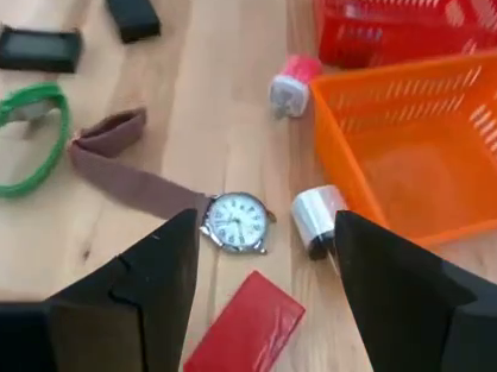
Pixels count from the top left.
Operator: Guess how far the red block near (250, 319) is from the lens.
Robot: 19.9cm.
Operator: How far must I translate sideways so my jaws align with the red block near (250, 319)?
Robot: Left by 0.1cm.
Operator: If we only count the gripper's forward direction, how far is the brown-strap watch near (234, 220) from the fingertips?
Robot: 11.4cm.
Operator: sideways offset the brown-strap watch near (234, 220) vs gripper
Robot: Left by 0.9cm.
